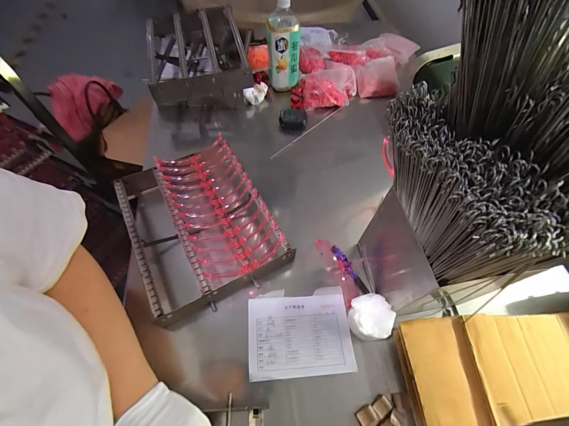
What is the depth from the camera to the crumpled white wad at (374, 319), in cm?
45.6
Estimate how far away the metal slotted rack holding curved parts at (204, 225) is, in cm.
52.3
